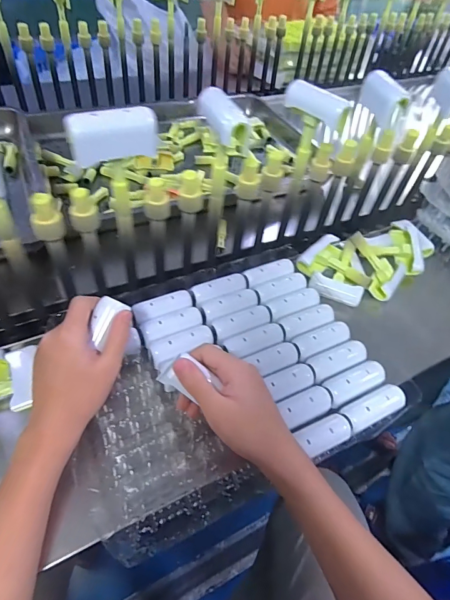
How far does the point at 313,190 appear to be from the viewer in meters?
0.53

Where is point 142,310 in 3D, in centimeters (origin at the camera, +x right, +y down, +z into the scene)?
(-10.3, 1.4, 46.9)

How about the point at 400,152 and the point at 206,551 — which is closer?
the point at 400,152

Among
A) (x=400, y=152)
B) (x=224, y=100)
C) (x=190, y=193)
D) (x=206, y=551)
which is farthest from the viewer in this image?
(x=206, y=551)

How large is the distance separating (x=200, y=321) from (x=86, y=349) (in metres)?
0.16

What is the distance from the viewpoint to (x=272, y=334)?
1.524 feet

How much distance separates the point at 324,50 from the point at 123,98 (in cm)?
59.1

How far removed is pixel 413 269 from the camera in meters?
0.60

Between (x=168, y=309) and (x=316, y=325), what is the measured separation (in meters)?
0.19

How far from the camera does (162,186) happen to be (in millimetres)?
406

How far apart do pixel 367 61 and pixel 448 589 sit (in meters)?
1.43

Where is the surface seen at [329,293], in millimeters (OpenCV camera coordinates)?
(152, -10, 553)

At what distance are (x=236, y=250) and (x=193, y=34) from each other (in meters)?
0.65

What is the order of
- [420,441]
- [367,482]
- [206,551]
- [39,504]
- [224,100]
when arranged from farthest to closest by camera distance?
[367,482]
[206,551]
[420,441]
[224,100]
[39,504]

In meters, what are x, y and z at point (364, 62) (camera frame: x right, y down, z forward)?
(0.424, -0.722, 1.145)

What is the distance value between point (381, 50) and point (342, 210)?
2.858 ft

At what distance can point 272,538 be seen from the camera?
0.59 meters

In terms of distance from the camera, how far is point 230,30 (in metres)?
0.91

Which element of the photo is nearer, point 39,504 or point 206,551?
point 39,504

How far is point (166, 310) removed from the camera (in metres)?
0.48

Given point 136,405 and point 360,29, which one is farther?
point 360,29

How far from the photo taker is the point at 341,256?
577mm

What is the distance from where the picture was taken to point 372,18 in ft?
3.46
